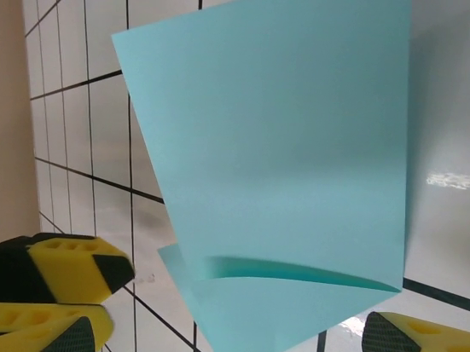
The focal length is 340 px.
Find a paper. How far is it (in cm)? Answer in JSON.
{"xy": [269, 101], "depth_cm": 11.4}
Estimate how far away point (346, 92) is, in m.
0.107
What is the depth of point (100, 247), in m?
0.208
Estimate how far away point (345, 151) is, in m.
0.116
